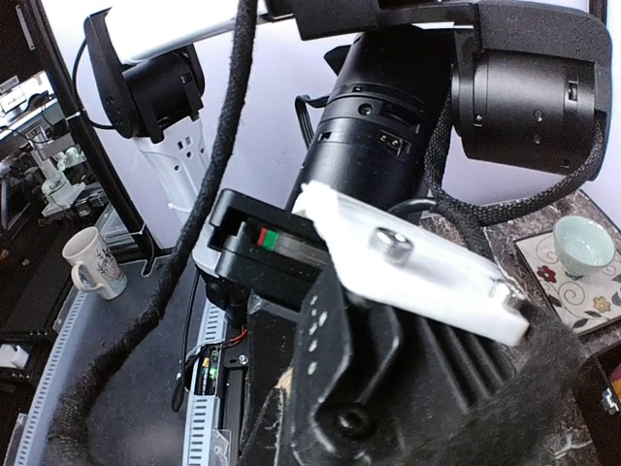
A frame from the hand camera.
Identify the one closer to the camera: pixel column 586, row 228 or pixel column 384, row 105. Use a full sentence.
Measured from the camera, the closer of pixel column 586, row 228 and pixel column 384, row 105 is pixel column 384, row 105.
Quick sanity check: pixel column 142, row 424 more than 80cm out from the camera?
no
Camera-wise, pixel column 459, row 84 or pixel column 181, row 309, which is closer? Use a full sentence.
When pixel column 459, row 84 and pixel column 181, row 309 are compared by distance to the camera, the closer is pixel column 459, row 84.
When you look at this photo, can you tell me which of the two, pixel column 533, row 216 or pixel column 296, row 41, is positioned farther away from the camera that took it? Use a full sentence.
Of pixel column 533, row 216 and pixel column 296, row 41, the one sitting further away is pixel column 533, row 216.
How far are pixel column 459, row 84 and pixel column 181, row 309 from each other? Use a full sentence.
The vector from pixel column 459, row 84 to pixel column 181, row 309 has a length of 57.3cm.
